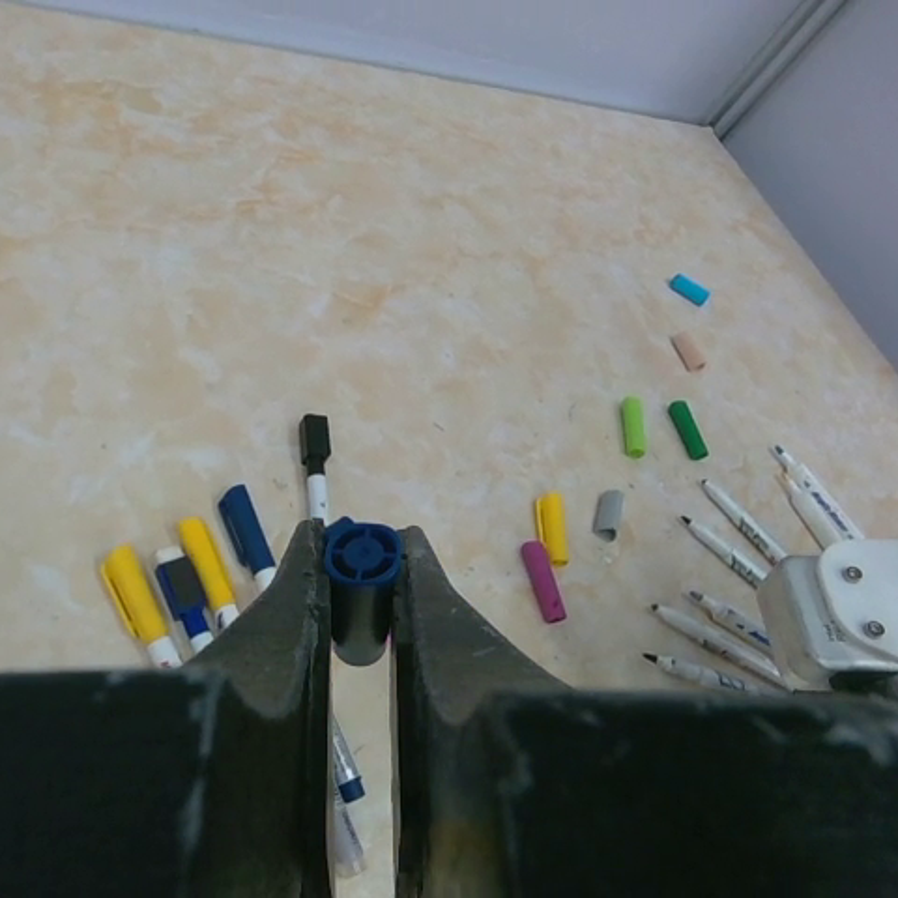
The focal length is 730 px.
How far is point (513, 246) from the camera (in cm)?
53.6
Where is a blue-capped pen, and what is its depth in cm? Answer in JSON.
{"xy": [178, 580], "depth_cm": 29.7}
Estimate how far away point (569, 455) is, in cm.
44.2
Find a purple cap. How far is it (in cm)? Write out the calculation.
Pixel: (535, 560)
Edge pixels: (529, 541), (557, 622)
Size in the image = sqrt((557 - 529)**2 + (622 - 541)**2) = 86 px
Actual size ~ 4.3 cm
Distance from the camera = focal length * actual size / size in the image = 730 * 4.3 / 86 = 36.5 cm
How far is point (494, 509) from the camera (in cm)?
39.6
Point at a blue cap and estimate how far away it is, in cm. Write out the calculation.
Pixel: (240, 522)
Edge pixels: (228, 488), (259, 570)
Size in the image = sqrt((259 - 228)**2 + (570 - 488)**2) = 88 px
Actual size ~ 4.0 cm
Distance from the camera = focal length * actual size / size in the image = 730 * 4.0 / 88 = 33.2 cm
